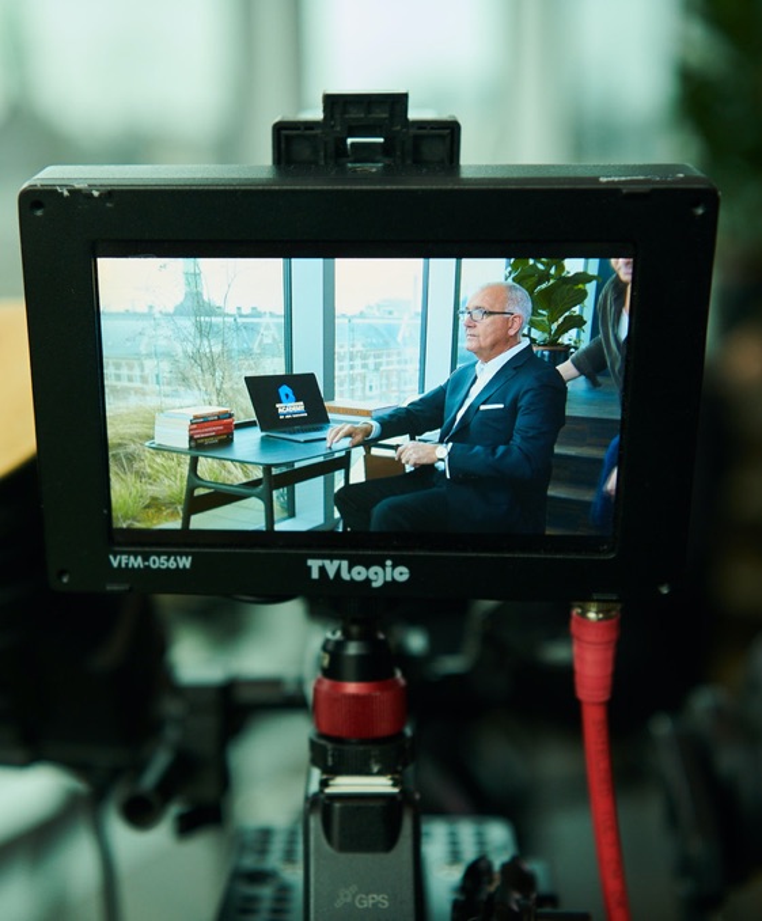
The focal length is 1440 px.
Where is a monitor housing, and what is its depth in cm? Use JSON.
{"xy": [307, 246], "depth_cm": 31.8}
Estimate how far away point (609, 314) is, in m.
0.32
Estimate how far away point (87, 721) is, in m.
0.41
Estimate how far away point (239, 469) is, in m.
0.33
